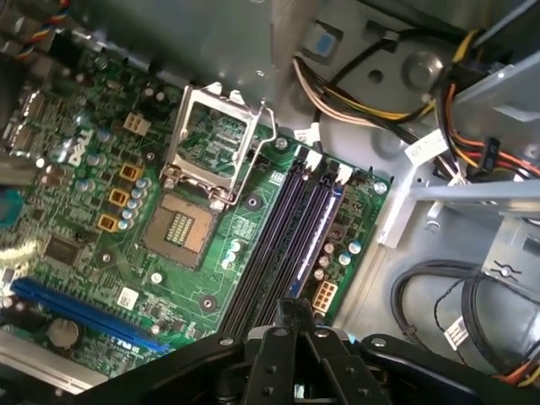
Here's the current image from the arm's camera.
Prompt: Say the depth of the point at (98, 230). Use inches.
Response: 8.9

Prompt: Okay, the point at (287, 312) versus the point at (495, 150): which one's closer to the camera?
Response: point at (287, 312)

Prompt: Is the point at (407, 251) farther from the camera than the point at (184, 39), or is it the other way around?
Response: point at (407, 251)

Prompt: camera to the motherboard at (94, 194) distance pls
Use inches.
Response: 8.8

Prompt: Give me the range from the camera to the point at (103, 324). Use inches.
Response: 8.5

Prompt: The point at (287, 312) and the motherboard at (94, 194): distance? Use inches.
Response: 6.4

